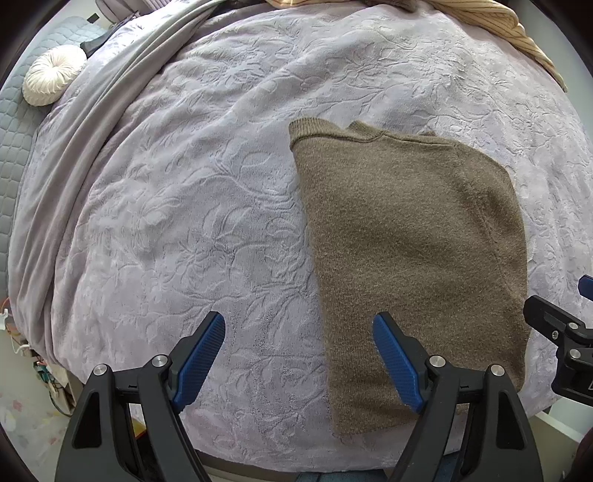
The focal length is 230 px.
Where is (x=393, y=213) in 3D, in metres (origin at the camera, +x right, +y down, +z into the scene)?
(0.068, -0.027, 0.151)

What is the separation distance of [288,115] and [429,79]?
0.639 ft

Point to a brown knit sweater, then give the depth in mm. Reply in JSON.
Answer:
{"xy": [407, 252], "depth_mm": 147}

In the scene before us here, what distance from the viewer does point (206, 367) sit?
8.6cm

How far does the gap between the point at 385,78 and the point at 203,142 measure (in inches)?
9.20

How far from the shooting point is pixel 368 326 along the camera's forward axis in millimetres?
140

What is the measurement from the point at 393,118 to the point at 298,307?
8.49 inches

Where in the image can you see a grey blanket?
(111, 96)

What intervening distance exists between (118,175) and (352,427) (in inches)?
16.05

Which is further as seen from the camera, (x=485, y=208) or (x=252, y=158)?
(x=252, y=158)

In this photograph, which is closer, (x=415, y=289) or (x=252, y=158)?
(x=415, y=289)

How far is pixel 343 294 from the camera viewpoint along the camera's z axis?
0.146m

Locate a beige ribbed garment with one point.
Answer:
(493,22)

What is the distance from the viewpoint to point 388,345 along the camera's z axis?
8.8 cm

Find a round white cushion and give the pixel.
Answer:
(51, 74)

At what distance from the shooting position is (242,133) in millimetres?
224

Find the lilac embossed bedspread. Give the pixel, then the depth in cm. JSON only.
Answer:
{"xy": [185, 207], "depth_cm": 22.2}

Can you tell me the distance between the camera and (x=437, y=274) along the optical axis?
0.141m

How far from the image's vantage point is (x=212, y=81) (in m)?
0.242

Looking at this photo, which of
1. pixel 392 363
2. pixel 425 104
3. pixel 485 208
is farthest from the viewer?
pixel 425 104

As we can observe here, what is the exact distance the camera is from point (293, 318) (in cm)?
18.9

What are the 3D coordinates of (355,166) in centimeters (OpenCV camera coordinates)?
(4.5, -6.5, 16.4)
